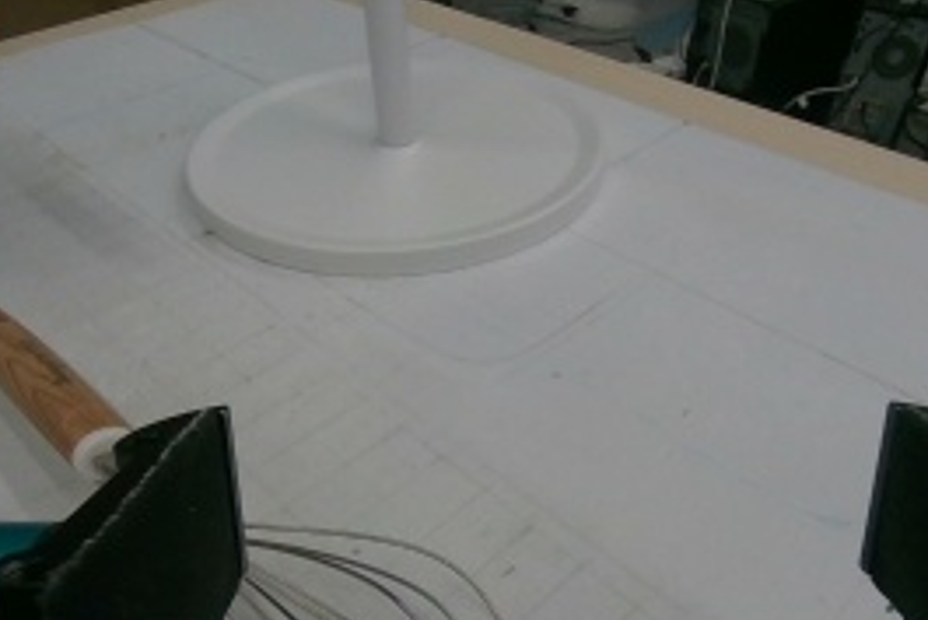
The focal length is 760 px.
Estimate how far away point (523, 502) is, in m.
0.229
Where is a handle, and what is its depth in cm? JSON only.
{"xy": [47, 387], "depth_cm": 23.8}
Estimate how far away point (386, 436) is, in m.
0.251
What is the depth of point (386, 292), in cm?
30.7
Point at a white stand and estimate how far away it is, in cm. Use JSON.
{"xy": [344, 183], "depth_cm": 35.2}
